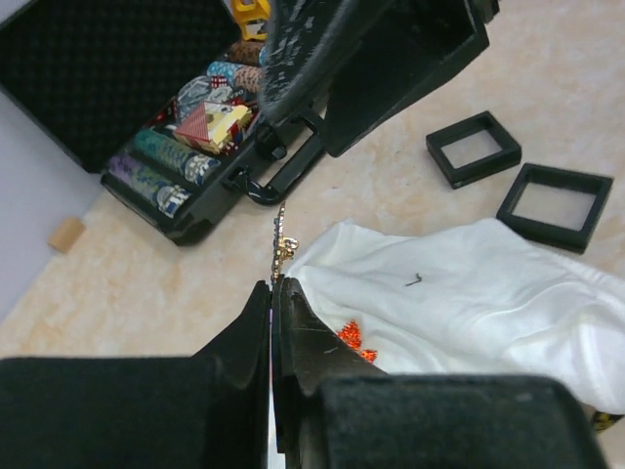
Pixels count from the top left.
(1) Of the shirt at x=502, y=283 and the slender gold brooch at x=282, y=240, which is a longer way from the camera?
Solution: Looks like the shirt.
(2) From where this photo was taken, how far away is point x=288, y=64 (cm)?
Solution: Somewhere near 15.6 centimeters.
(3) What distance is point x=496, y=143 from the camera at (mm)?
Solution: 453 millimeters.
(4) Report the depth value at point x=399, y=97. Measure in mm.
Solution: It's about 192 millimeters away.
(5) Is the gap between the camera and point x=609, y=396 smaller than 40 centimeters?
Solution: yes
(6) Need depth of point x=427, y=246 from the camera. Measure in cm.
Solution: That's 34.7 centimeters.
